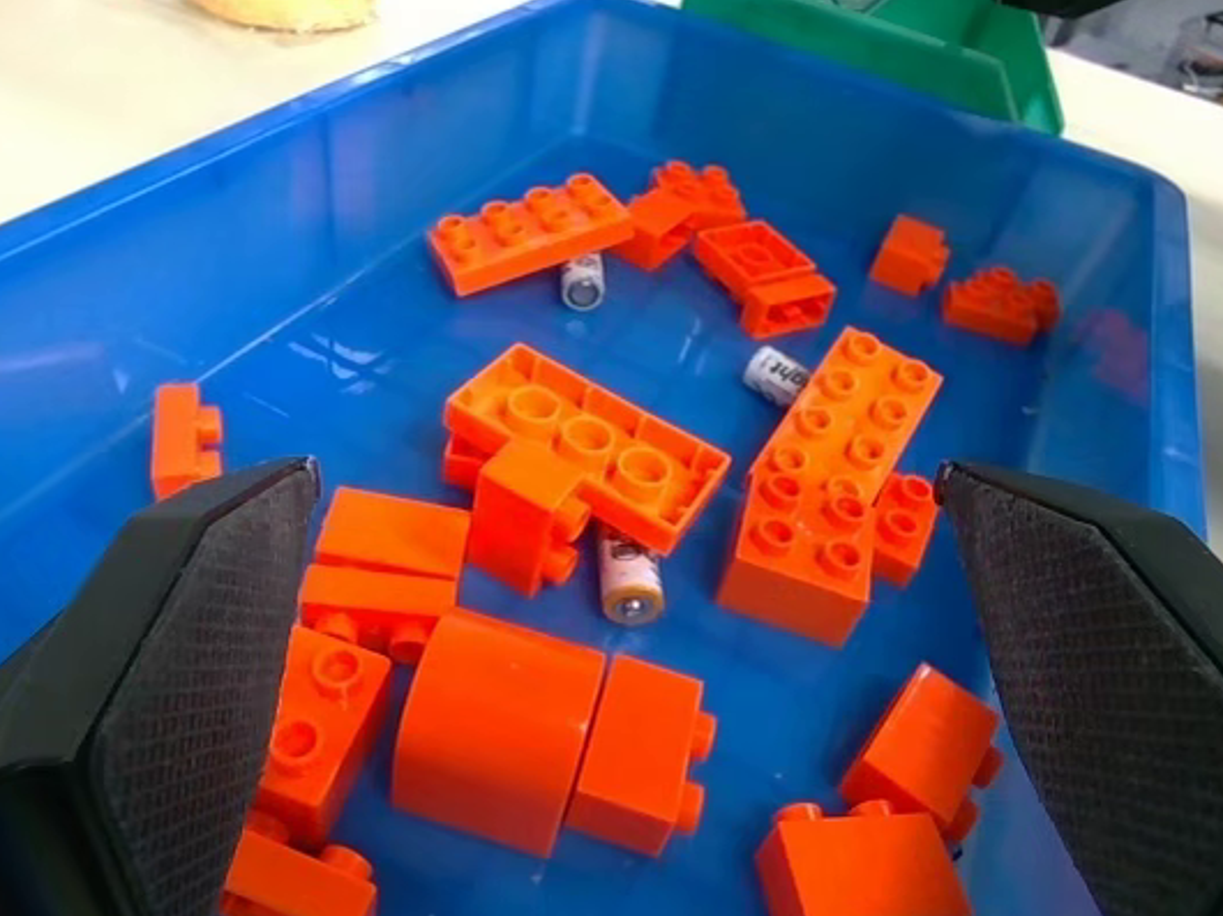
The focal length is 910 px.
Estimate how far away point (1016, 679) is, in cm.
8.5
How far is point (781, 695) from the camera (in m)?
0.197
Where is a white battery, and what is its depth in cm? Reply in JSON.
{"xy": [769, 374], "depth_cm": 26.6}
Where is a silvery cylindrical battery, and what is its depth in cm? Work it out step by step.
Location: (631, 589)
Edges: (629, 539), (633, 624)
Size in pixels = √((633 - 629)² + (624 - 539)²) = 85 px
Real size ≈ 1.9 cm
Distance from the camera = focal length × real size / size in pixels = 910 × 1.9 / 85 = 20.3 cm
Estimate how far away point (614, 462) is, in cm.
21.4
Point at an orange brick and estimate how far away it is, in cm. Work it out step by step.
Location: (635, 797)
Edges: (625, 846), (673, 673)
Size in pixels = √((673 - 625)² + (846 - 673)²) = 180 px
Real size ≈ 3.3 cm
Distance from the camera = focal length × real size / size in pixels = 910 × 3.3 / 180 = 16.7 cm
